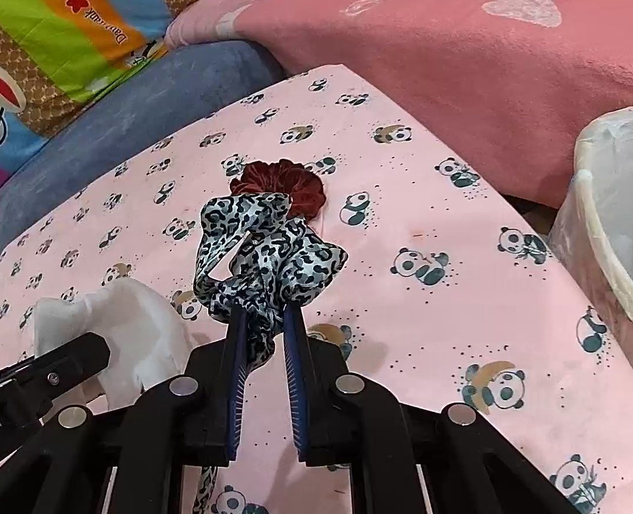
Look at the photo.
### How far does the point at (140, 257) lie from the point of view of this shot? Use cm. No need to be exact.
31 cm

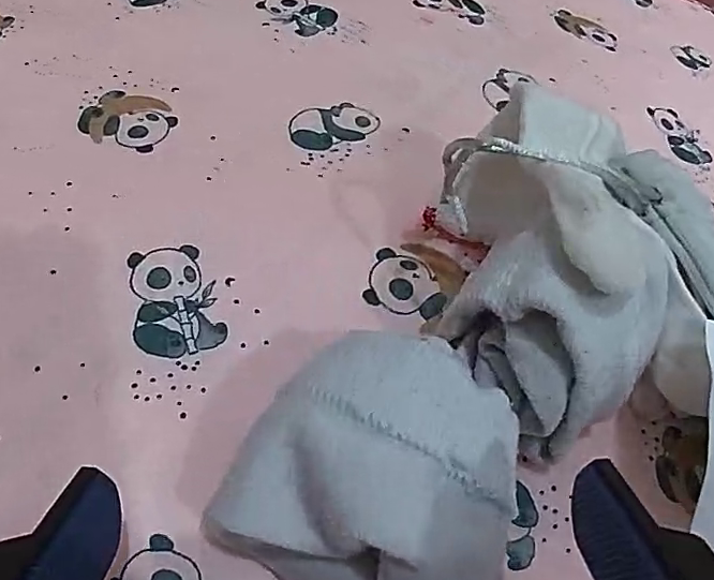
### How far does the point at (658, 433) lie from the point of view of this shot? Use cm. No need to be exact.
17 cm

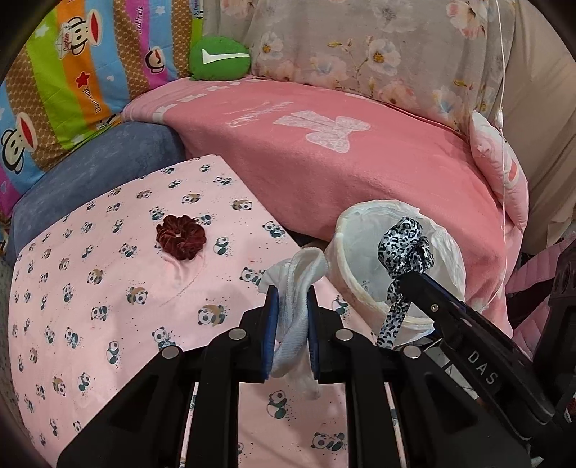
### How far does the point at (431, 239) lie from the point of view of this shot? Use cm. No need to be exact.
36 cm

